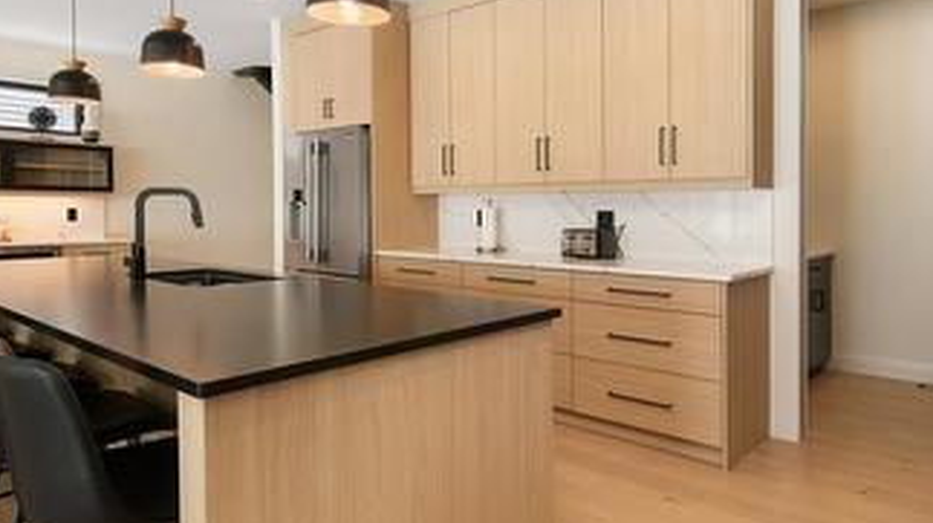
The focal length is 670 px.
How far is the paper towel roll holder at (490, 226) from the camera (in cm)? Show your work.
Opposite edges: (487, 197), (489, 254)
Real size ≈ 37.9 cm
Size in pixels = √((489 - 487)² + (254 - 197)²) = 57 px
Distance = focal length × real size / size in pixels = 670 × 37.9 / 57 = 445.5 cm
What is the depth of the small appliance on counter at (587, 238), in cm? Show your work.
Opposite edges: (560, 235), (621, 235)
Real size ≈ 34.8 cm
Size in pixels = 621 - 560 = 61 px
Distance = focal length × real size / size in pixels = 670 × 34.8 / 61 = 382.2 cm
